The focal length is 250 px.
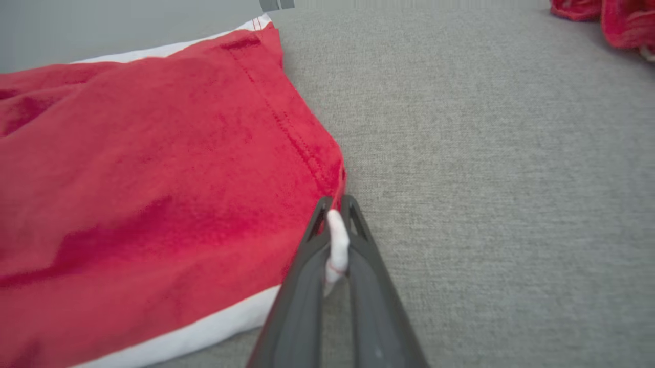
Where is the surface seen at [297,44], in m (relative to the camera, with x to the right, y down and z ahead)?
(-0.024, -0.117, 0.213)

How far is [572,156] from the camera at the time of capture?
0.371ft

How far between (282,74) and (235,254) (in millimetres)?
98

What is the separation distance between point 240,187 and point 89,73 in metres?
0.168

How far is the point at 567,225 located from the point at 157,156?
174 millimetres

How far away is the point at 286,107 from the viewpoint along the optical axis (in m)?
0.132

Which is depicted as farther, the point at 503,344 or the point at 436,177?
the point at 436,177

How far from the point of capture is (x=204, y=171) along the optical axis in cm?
11.3

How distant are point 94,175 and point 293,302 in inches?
4.13

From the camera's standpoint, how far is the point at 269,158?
119mm

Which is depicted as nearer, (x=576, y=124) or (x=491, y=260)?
(x=491, y=260)

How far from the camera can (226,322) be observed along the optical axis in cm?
9.0

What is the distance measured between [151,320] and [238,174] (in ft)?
0.209

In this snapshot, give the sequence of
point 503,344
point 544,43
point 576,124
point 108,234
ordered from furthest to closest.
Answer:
point 544,43
point 576,124
point 108,234
point 503,344

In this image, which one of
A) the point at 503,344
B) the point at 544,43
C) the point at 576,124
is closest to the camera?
the point at 503,344

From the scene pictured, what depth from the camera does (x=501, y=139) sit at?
0.124 meters

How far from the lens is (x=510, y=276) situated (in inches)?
3.58

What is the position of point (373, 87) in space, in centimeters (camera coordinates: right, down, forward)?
(3.1, -6.1, 16.0)

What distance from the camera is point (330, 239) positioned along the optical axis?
0.080 metres

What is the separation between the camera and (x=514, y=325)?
0.083m

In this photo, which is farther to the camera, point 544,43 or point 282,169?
point 544,43

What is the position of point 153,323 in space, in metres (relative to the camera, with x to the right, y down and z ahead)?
(-0.062, 0.051, 0.089)

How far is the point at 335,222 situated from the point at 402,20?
21.3 centimetres
